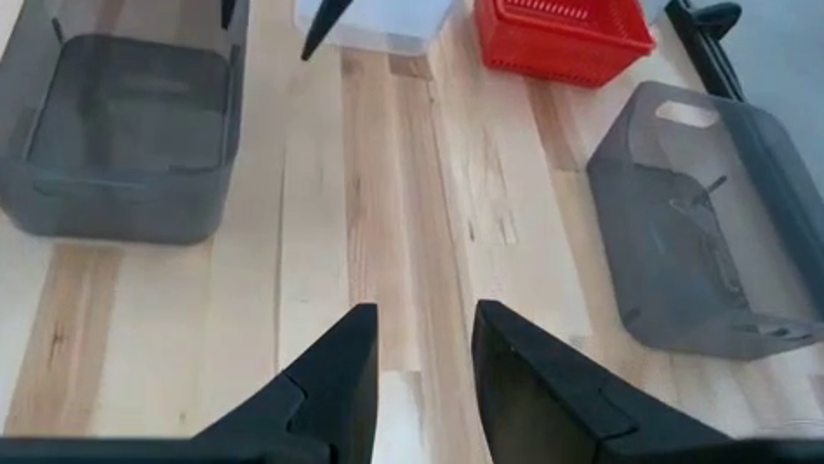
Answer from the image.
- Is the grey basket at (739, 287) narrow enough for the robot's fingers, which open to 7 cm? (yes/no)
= No.
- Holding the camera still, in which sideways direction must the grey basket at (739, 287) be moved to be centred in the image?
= left
